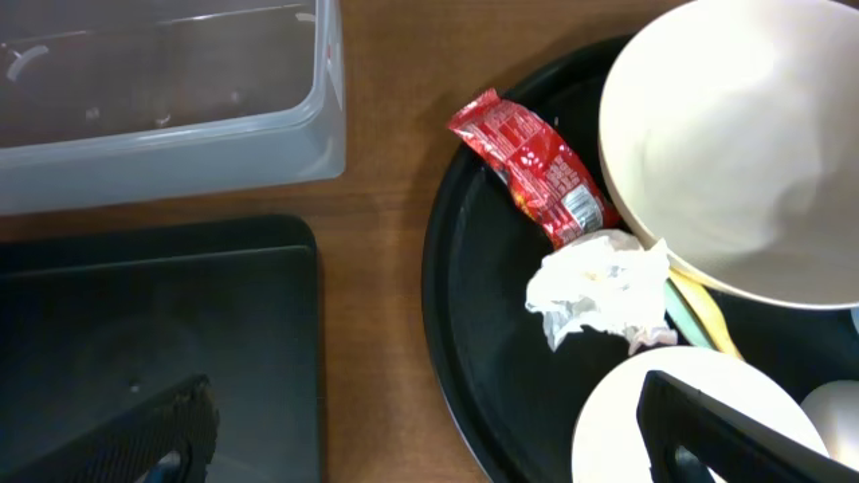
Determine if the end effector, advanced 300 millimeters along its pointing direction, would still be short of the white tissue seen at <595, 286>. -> Nope
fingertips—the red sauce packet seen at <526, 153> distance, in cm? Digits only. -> 20.9
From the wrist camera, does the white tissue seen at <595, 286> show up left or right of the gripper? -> right
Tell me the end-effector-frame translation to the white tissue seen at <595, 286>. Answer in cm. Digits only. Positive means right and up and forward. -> (9.3, -5.9, 14.0)
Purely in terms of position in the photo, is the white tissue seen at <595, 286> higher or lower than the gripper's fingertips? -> Higher
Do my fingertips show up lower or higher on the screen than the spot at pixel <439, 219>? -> Lower
